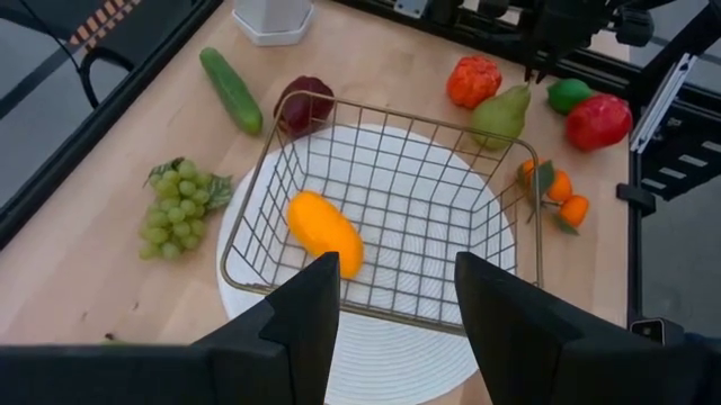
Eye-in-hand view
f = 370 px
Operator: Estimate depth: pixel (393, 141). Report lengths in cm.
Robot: 53.4
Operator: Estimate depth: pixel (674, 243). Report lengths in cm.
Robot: 155.0
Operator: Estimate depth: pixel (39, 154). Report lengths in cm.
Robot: 135.8
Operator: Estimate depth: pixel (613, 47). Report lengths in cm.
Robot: 68.3
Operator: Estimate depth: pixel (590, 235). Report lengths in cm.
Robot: 50.4
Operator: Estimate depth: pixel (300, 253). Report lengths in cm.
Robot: 44.1
